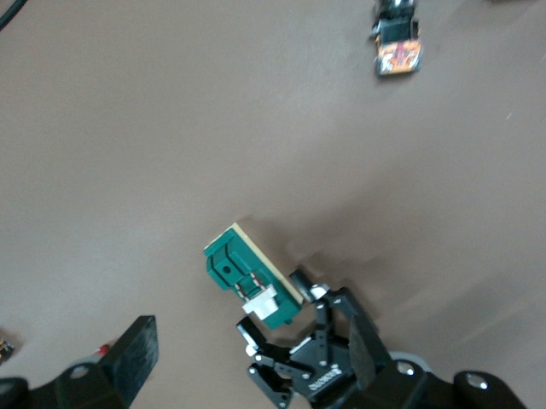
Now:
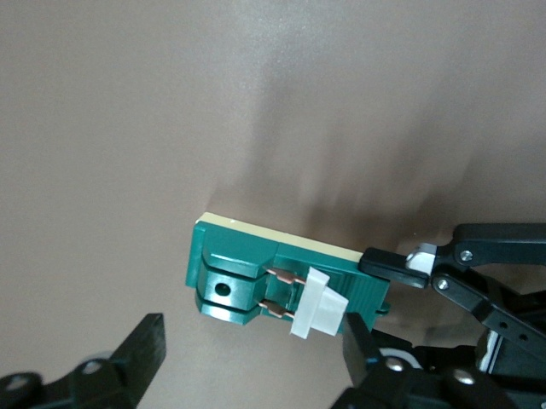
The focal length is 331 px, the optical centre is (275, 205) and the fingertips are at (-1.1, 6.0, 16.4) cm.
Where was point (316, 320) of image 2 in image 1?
[257, 308]
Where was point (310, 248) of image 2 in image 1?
[275, 275]
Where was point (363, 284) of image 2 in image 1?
[288, 305]
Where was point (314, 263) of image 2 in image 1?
[273, 283]
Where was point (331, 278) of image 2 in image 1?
[277, 294]
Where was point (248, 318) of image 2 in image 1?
[227, 288]
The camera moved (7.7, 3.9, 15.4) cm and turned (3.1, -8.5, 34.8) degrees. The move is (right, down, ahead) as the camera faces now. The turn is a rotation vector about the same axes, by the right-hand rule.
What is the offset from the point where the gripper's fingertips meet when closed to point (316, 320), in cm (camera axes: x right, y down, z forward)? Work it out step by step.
Match in image 1: (257, 308)
Lens distortion: small
Corrected for the turn = (257, 308) rotated by (-3.1, 8.5, -34.8) degrees = (373, 306)
Shift in x = 373 - 316 = 57 px
Pixels from centre = 373 - 275 = 98 px
Depth = (focal length × move right - pixels from centre × move ahead) / shift = (331 × 7.7 - 98 × 15.4) / 57 = (2548.7 - 1509.2) / 57 = 1039.5 / 57 = 18.2 cm
Right of the camera = (x - centre x) × depth / focal length = (316 - 275) × 18.2 / 331 = 2.3 cm
Down from the camera = (y - centre y) × depth / focal length = (320 - 205) × 18.2 / 331 = 6.3 cm
Offset = (right, down, depth) - fingertips = (2.3, 6.3, 18.2) - (-1.1, 6.0, 16.4) = (3.4, 0.3, 1.8) cm
Would closing now pinch that exact spot? no
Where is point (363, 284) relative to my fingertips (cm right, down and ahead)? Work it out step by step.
Match in image 1: (288, 305)
Lens distortion: small
Corrected for the turn = (288, 305) rotated by (-3.1, 8.5, -34.8) degrees = (399, 286)
Shift in x = 399 - 363 = 36 px
Pixels from centre = 399 - 275 = 124 px
Depth = (focal length × move right - pixels from centre × move ahead) / shift = (331 × 7.7 - 124 × 15.4) / 36 = (2548.7 - 1909.6) / 36 = 639.1 / 36 = 17.8 cm
Right of the camera = (x - centre x) × depth / focal length = (363 - 275) × 17.8 / 331 = 4.7 cm
Down from the camera = (y - centre y) × depth / focal length = (284 - 205) × 17.8 / 331 = 4.2 cm
Offset = (right, down, depth) - fingertips = (4.7, 4.2, 17.8) - (-1.1, 6.0, 16.4) = (5.8, -1.8, 1.4) cm
Would closing now pinch that exact spot? no
